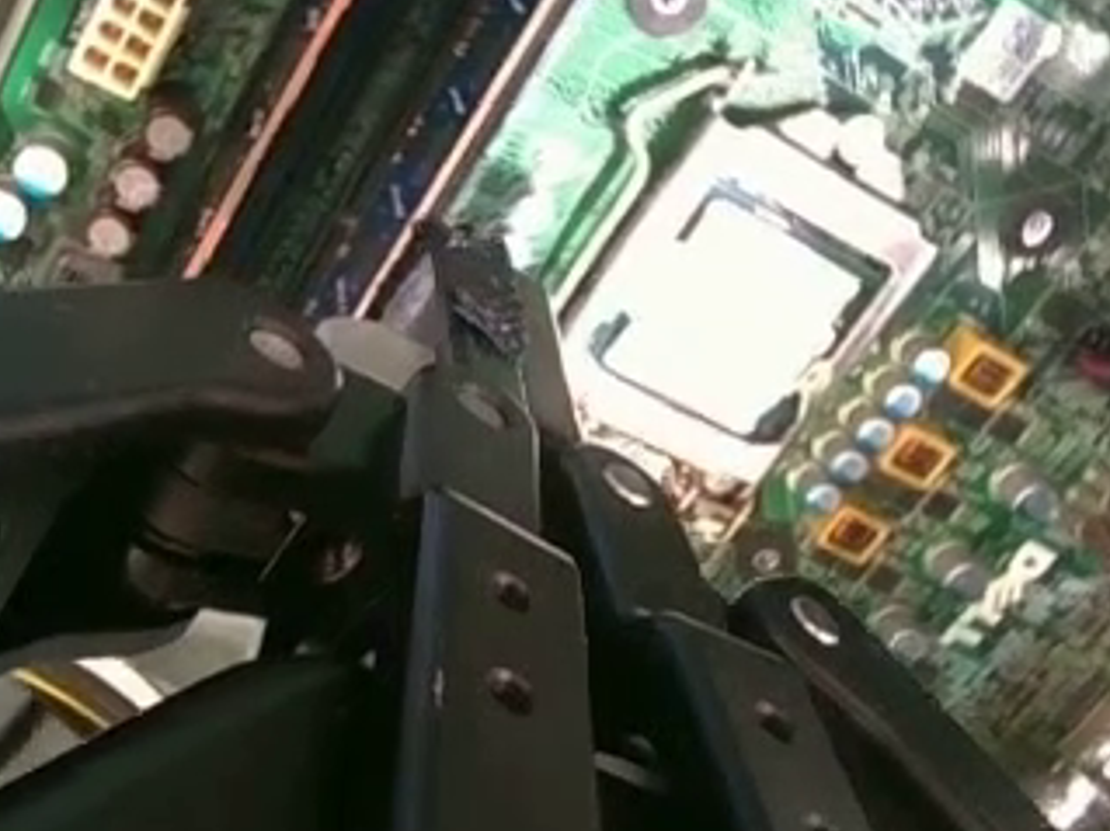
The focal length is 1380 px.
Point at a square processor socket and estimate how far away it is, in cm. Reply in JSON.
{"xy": [756, 276], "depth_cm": 22.1}
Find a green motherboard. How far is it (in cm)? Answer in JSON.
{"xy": [516, 60], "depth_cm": 17.7}
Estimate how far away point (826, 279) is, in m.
0.222
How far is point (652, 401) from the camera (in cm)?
23.1
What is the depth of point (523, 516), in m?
0.109
